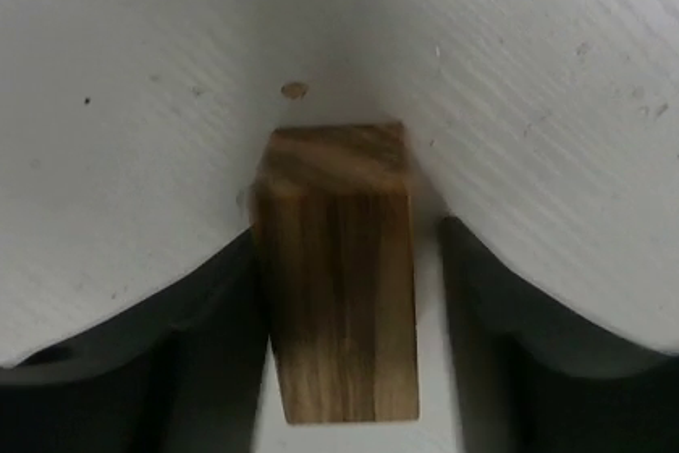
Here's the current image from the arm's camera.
Q1. the wood block, width
Answer in inches.
A1. 1.1in

Q2. wondering how long the wood block is
Answer in inches.
A2. 2.5in

